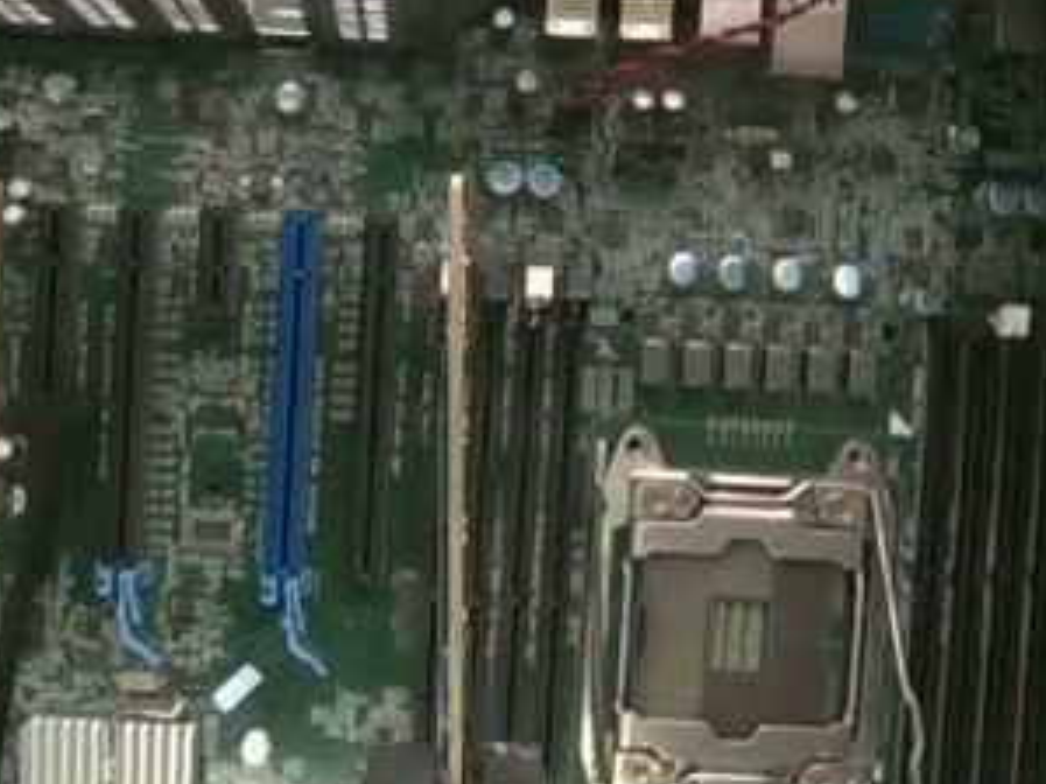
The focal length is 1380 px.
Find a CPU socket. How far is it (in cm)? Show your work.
Location: (739, 628)
Edge pixels: (585, 625), (889, 644)
Size in pixels = sqrt((889 - 585)**2 + (644 - 625)**2) = 305 px
True size ~ 7.8 cm
Distance from the camera = focal length * true size / size in pixels = 1380 * 7.8 / 305 = 35.3 cm
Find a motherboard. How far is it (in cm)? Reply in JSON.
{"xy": [571, 393], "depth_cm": 34.9}
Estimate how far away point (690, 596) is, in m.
0.349
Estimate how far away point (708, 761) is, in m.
0.349
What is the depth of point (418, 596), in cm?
35.3
